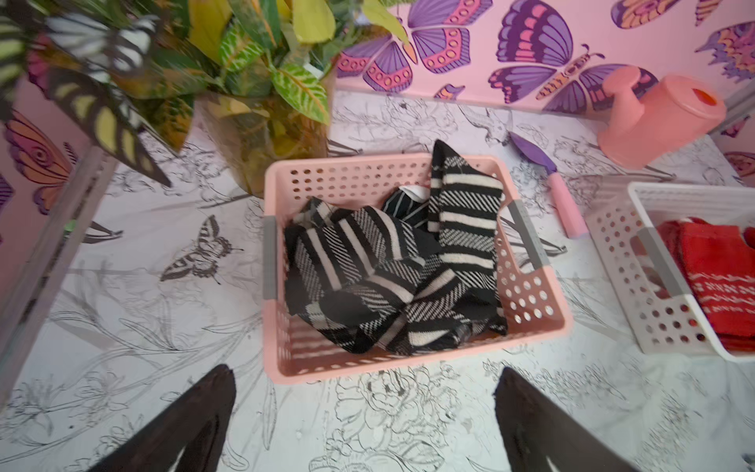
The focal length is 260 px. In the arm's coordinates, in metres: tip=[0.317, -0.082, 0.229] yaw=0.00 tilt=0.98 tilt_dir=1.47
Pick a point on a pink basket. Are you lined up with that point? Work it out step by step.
Pink basket: pixel (352, 182)
Where the gripper would land if lowered vertically: (335, 385)
Error right in the image ≈ 0.009 m
Error up in the image ≈ 0.215 m
Image right, in the arm's axes = (cos(yaw), sin(yaw)) = (cos(0.00), sin(0.00)) = (1.000, 0.000)
Image up, in the arm's axes = (-sin(yaw), cos(yaw)) = (0.000, 1.000)
Move = error right × image right + error up × image up = 0.009 × (1.000, 0.000) + 0.215 × (0.000, 1.000) = (0.009, 0.215) m
New position = tip + move = (0.317, -0.082) + (0.009, 0.215) = (0.326, 0.133) m
Distance to move = √(0.009² + 0.215²) = 0.215 m
Lined up (within 0.02 m)? 0.215 ≥ 0.02, so no
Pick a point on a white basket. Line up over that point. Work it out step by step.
White basket: pixel (669, 323)
Where the gripper would land if lowered vertically: (335, 385)
Error right in the image ≈ 0.391 m
Error up in the image ≈ 0.059 m
Image right, in the arm's axes = (cos(yaw), sin(yaw)) = (cos(0.00), sin(0.00)) = (1.000, 0.000)
Image up, in the arm's axes = (-sin(yaw), cos(yaw)) = (0.000, 1.000)
Move = error right × image right + error up × image up = 0.391 × (1.000, 0.000) + 0.059 × (0.000, 1.000) = (0.391, 0.059) m
New position = tip + move = (0.317, -0.082) + (0.391, 0.059) = (0.708, -0.023) m
Distance to move = √(0.391² + 0.059²) = 0.395 m
Lined up before the move (within 0.02 m)? 0.395 ≥ 0.02, so no
